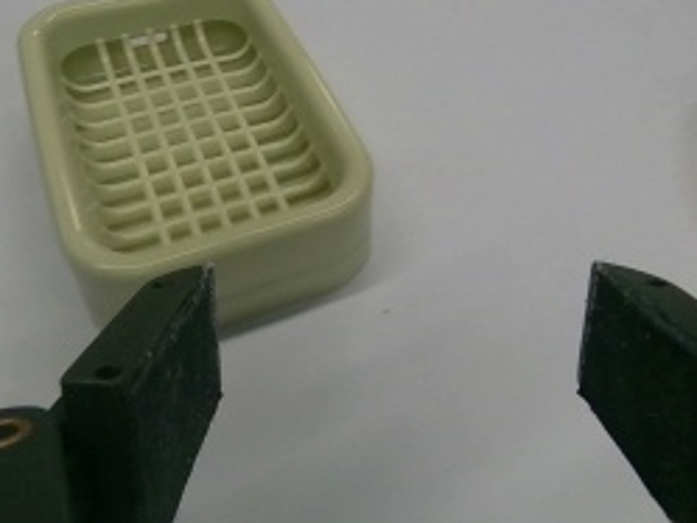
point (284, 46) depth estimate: 7.8 inches
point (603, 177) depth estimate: 8.5 inches
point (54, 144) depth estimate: 6.5 inches
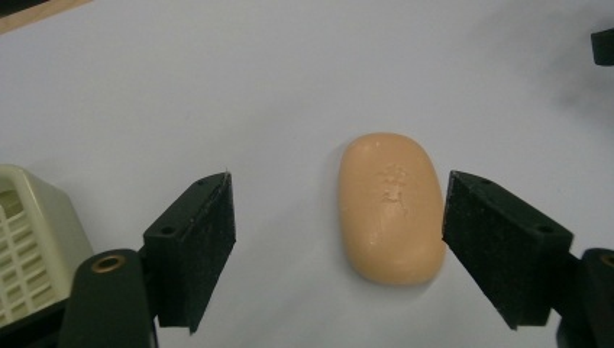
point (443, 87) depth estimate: 9.5 inches
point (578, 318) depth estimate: 2.4 inches
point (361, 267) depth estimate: 6.2 inches
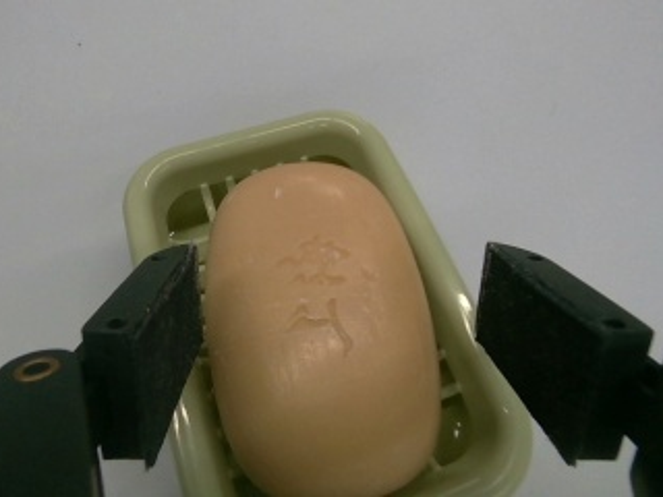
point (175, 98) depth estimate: 7.4 inches
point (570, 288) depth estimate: 3.1 inches
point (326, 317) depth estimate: 4.1 inches
